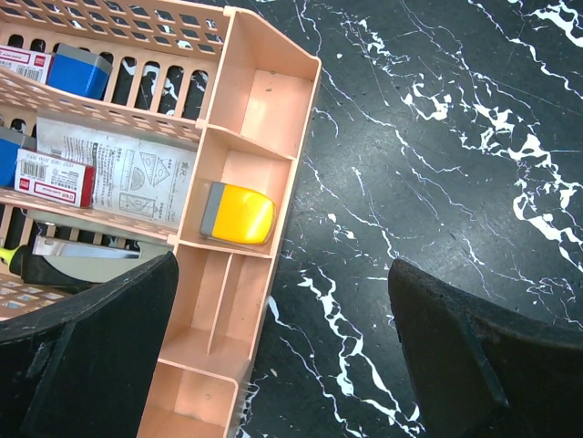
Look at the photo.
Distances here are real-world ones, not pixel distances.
What distance separates the spot at x=405, y=297 from the spot at x=162, y=384? Tell me briefly.
245 millimeters or so.

quick q: the spot at x=393, y=239 under 100 millimeters from the cam?
no

Let me check the distance from the spot at x=577, y=293 to the spot at x=211, y=53. Tell me briefly.
Around 375 millimeters.

When you look at this photo, can you tell me which of the two, the spot at x=263, y=399 or the spot at x=405, y=297, is positioned farther away from the camera that took it? Tell me briefly.
The spot at x=263, y=399 is farther.

